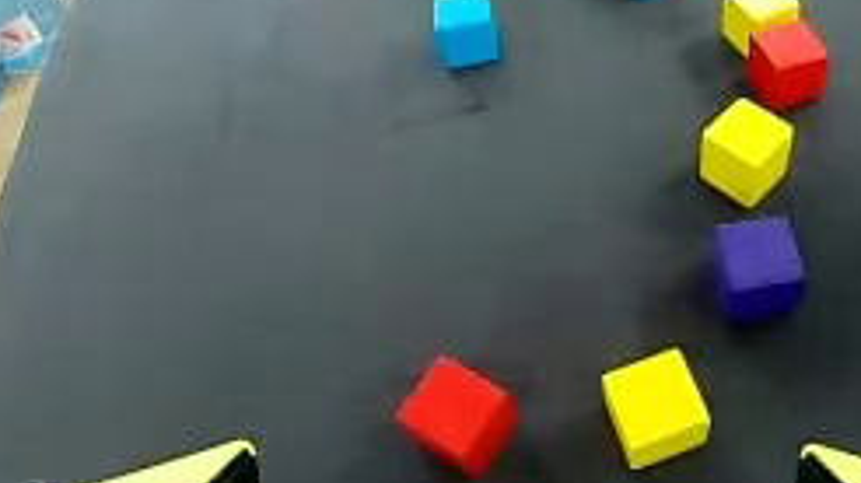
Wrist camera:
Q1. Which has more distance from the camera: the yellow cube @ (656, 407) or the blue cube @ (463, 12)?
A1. the blue cube

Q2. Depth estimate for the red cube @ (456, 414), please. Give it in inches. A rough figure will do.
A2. roughly 10 inches

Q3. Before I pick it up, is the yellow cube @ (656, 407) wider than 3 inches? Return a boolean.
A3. false

